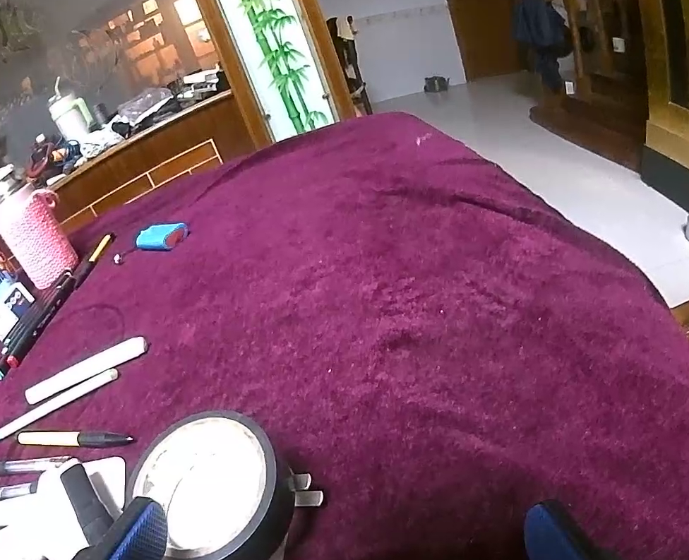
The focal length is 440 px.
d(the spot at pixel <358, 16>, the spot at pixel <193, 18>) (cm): 333.1
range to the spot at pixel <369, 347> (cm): 21.9
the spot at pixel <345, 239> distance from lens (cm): 32.7
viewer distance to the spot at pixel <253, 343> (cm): 25.2
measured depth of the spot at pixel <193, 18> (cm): 111.1
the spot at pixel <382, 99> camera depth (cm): 424.7
